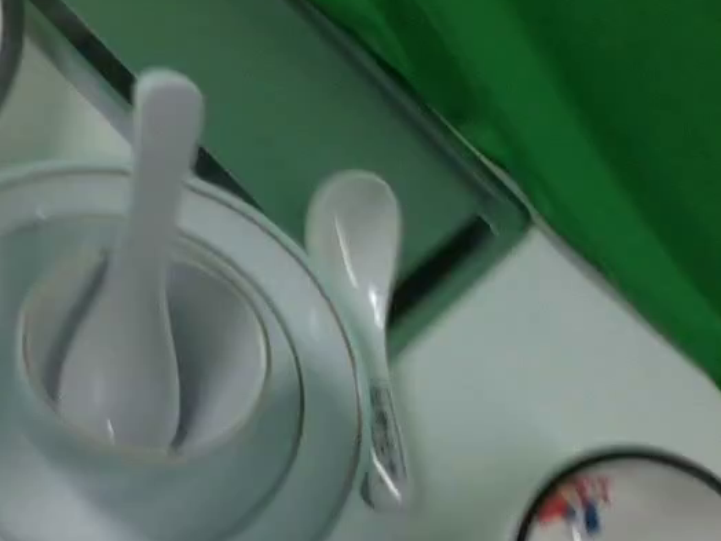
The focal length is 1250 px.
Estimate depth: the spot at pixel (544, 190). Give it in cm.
52.9cm.
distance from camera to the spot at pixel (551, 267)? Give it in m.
0.529m.
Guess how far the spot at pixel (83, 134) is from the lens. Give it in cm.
47.7cm.
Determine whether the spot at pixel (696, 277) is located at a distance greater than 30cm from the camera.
Yes.
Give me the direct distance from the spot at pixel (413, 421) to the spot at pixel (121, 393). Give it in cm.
13.5cm.
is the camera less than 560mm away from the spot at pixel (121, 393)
Yes.
